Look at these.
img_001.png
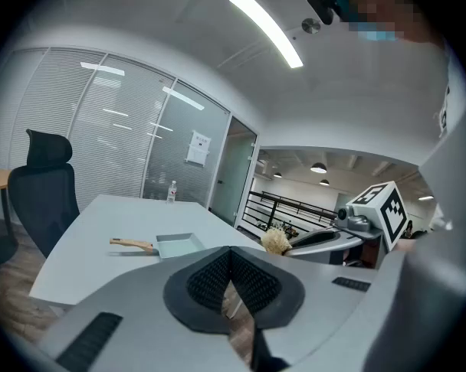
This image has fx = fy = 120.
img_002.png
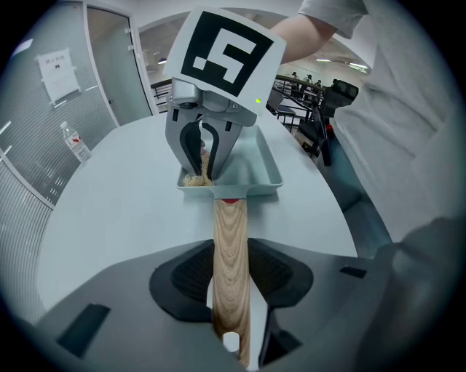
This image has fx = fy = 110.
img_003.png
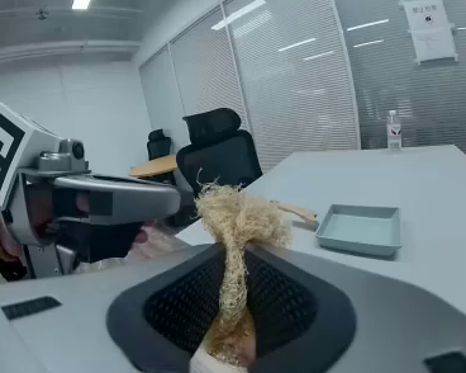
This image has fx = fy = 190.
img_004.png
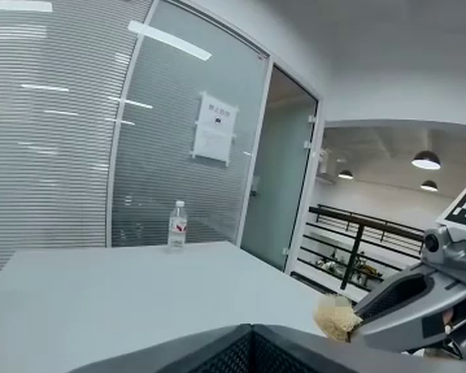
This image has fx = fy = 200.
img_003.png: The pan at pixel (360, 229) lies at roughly 0.42 meters from the camera.
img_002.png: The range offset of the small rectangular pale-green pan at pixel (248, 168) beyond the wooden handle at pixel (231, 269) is 0.14 meters.
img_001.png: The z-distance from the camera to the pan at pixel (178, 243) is 0.45 meters.
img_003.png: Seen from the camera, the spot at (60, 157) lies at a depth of 0.13 meters.
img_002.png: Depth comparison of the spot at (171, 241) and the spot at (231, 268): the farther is the spot at (171, 241).
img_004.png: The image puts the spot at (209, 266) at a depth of 0.64 meters.
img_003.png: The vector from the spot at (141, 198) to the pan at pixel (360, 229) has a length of 0.48 meters.
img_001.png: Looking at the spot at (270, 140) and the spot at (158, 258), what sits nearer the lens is the spot at (158, 258).
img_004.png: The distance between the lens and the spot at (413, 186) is 2.45 meters.
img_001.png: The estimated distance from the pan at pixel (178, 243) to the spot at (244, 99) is 2.53 meters.
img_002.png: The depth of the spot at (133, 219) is 0.16 meters.
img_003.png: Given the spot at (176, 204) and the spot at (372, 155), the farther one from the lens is the spot at (372, 155).
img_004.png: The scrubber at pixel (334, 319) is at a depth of 0.11 meters.
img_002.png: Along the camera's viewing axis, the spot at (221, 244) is 0.10 meters out.
